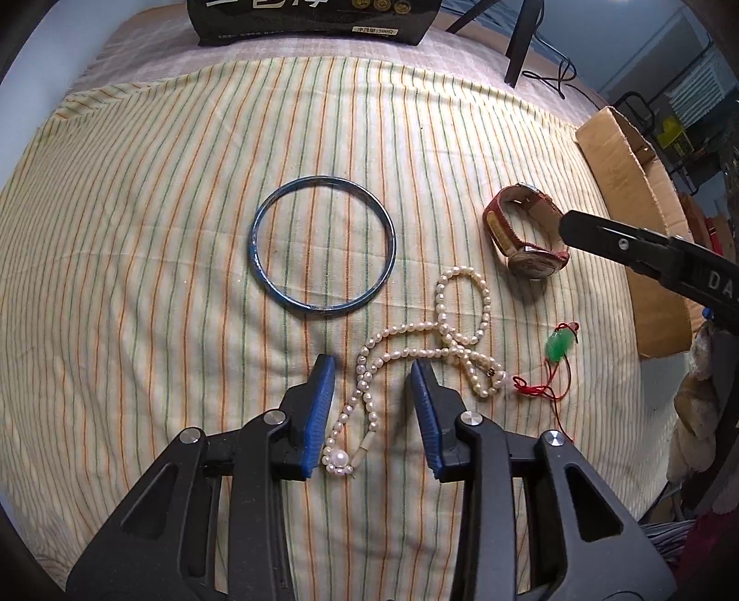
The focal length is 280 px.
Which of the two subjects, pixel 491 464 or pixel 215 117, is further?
pixel 215 117

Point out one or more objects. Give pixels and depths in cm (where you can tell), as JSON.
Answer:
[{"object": "striped cloth", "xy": [139, 231], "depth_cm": 10.8}, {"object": "open cardboard box", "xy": [633, 222]}, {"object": "blue bangle", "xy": [322, 244]}, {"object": "red-strapped watch", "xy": [524, 236]}, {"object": "white pearl necklace", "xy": [430, 345]}]

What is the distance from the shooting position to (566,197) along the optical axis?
18.8cm

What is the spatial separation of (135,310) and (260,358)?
0.221 feet

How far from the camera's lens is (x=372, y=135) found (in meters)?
0.155

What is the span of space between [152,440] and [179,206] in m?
0.115

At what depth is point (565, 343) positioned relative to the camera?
0.468ft

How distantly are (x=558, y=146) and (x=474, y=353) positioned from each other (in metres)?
0.233

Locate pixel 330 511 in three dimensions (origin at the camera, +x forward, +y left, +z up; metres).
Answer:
(0.101, 0.018, -0.100)

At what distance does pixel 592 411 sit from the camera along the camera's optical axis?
0.142 m

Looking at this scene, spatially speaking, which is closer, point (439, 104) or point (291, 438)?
point (291, 438)

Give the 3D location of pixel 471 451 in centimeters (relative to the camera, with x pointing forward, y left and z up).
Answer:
(6.6, -2.8, -4.4)

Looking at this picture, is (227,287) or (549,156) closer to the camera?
(227,287)

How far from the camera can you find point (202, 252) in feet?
0.378

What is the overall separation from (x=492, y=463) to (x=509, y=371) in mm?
90

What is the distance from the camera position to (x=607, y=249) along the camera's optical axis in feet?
0.323

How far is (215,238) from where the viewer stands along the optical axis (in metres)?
0.118

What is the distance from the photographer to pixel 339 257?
0.428ft
